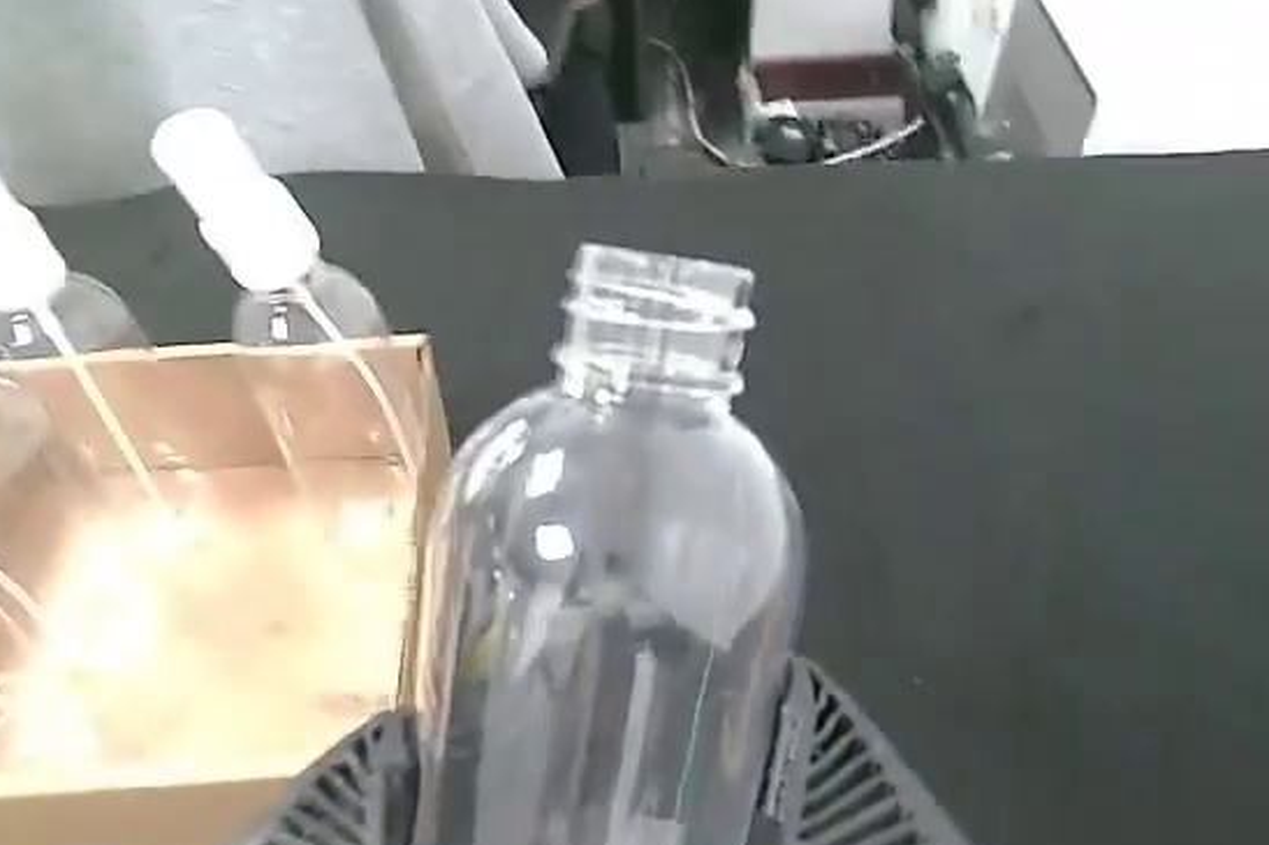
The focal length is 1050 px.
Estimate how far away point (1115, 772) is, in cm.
27.3
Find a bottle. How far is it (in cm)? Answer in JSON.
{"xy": [617, 568], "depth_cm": 10.6}
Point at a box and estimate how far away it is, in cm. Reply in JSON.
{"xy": [230, 614], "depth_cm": 32.2}
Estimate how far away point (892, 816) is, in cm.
10.0
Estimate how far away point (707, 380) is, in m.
0.10
